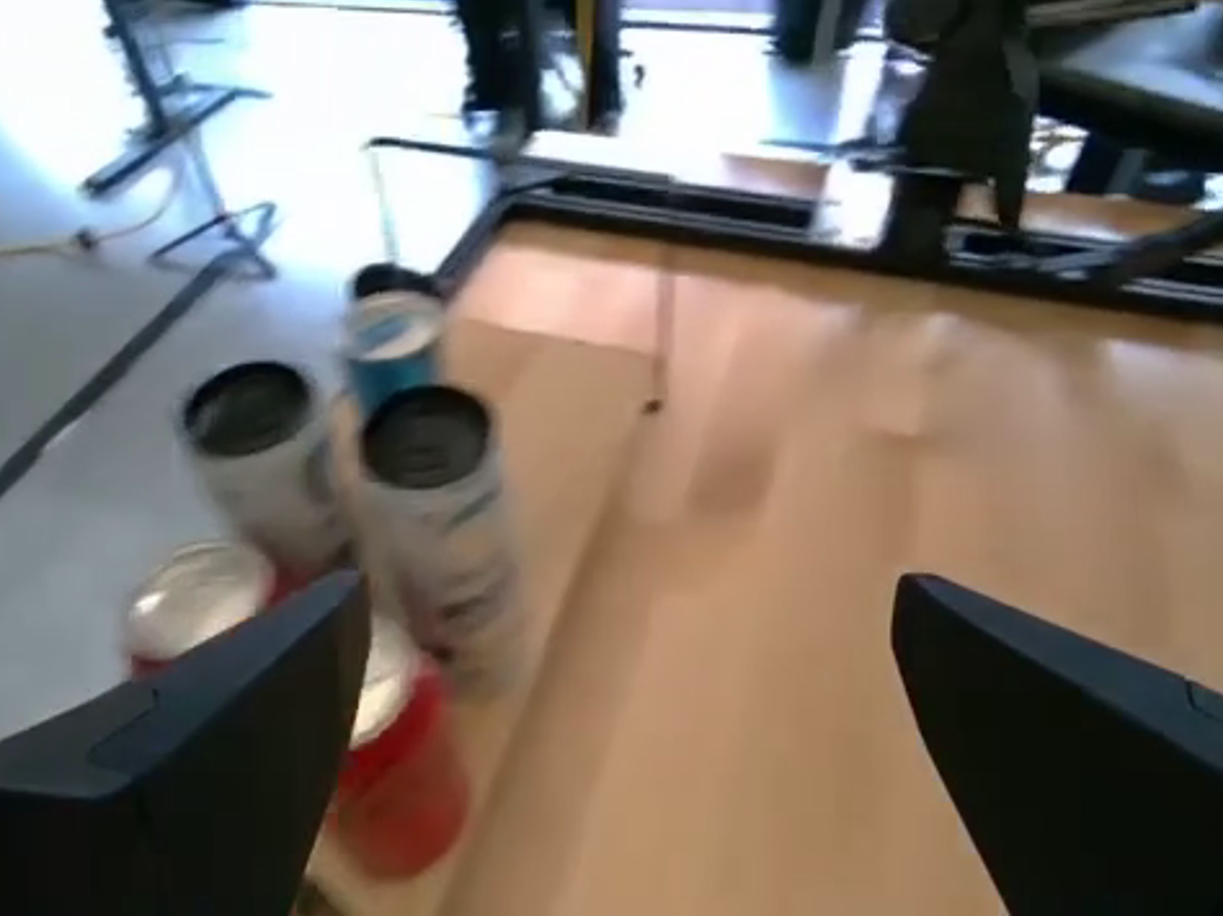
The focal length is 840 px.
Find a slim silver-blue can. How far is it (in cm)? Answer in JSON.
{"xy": [398, 321], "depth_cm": 40.3}
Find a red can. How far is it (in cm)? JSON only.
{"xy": [398, 814], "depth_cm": 30.4}
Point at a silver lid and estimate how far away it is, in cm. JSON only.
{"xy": [202, 594], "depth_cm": 31.3}
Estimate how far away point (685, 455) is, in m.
0.576
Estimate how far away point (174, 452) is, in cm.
175.8
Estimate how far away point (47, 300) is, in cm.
216.6
